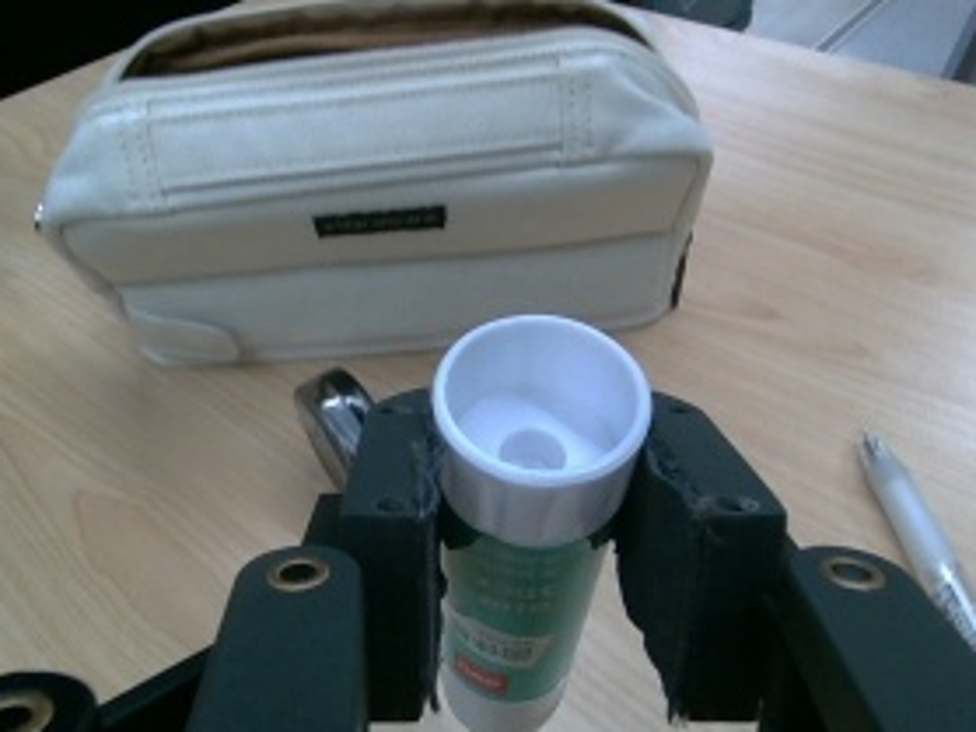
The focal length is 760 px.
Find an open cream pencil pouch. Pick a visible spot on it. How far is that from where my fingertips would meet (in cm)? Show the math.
Where the fingertips would meet: at (527, 450), depth ≈ 11.2 cm
Open cream pencil pouch: at (397, 197), depth ≈ 22.0 cm
Ahead = object depth - fingertip depth = 22.0 - 11.2 = 10.8 cm
Right of the fingertips ≈ -2.9 cm
Down from the fingertips ≈ -6.7 cm
Straight-line distance = √(ahead² + right² + down²) = √(10.8² + (-2.9)² + (-6.7)²) = 13.0 cm
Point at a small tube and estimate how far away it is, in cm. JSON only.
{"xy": [533, 513], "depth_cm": 8.6}
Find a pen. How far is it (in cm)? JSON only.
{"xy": [928, 534], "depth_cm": 21.9}
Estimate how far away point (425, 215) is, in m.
0.227
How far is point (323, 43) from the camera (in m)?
0.260
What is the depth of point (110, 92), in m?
0.210
